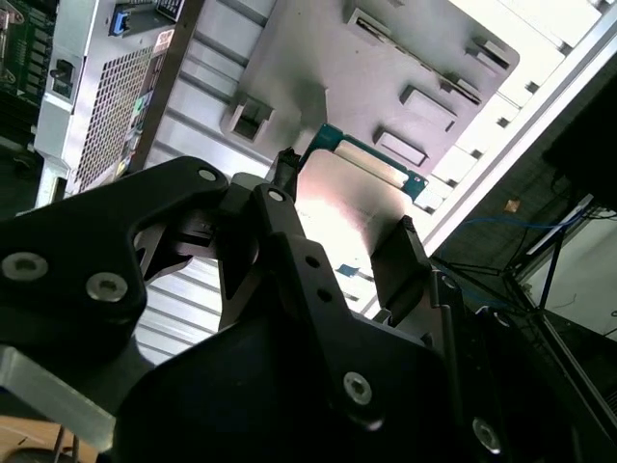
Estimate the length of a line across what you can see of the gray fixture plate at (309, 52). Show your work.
Real size: about 23.5 cm
Edge pixels: (247, 68), (494, 93)
Size in pixels = sqrt((494 - 247)^2 + (93 - 68)^2) = 248 px
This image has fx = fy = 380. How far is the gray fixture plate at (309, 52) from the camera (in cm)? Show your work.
Distance = focal length * real size / size in pixels = 380 * 23.5 / 248 = 36.0 cm
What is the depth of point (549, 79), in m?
0.36
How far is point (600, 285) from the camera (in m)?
1.37
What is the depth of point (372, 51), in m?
0.34
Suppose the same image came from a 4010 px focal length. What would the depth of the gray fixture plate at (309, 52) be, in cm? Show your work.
Distance = focal length * real size / size in pixels = 4010 * 23.5 / 248 = 380.0 cm
